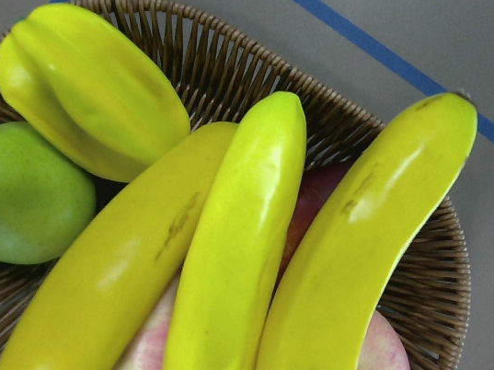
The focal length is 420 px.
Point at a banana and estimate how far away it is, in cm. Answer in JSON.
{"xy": [354, 244], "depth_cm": 15.5}
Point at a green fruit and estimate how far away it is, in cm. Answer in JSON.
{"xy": [29, 198], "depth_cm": 19.8}
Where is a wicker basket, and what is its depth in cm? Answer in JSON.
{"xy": [219, 70], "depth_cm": 24.8}
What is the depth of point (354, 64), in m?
0.264
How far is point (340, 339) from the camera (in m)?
0.154
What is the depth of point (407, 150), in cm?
16.2
